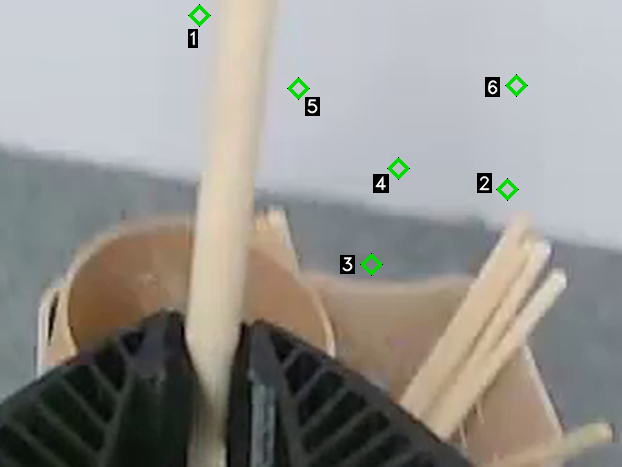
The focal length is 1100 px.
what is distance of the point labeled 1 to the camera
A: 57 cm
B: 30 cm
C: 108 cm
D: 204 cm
A
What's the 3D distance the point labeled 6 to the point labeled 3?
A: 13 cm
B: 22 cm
A
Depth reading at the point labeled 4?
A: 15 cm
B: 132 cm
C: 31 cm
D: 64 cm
D
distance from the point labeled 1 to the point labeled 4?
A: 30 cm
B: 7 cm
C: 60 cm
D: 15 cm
D
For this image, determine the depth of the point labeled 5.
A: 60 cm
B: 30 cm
A
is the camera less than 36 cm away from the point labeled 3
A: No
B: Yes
A
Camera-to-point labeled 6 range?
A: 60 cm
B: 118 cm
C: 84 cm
A
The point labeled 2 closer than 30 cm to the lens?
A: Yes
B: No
B
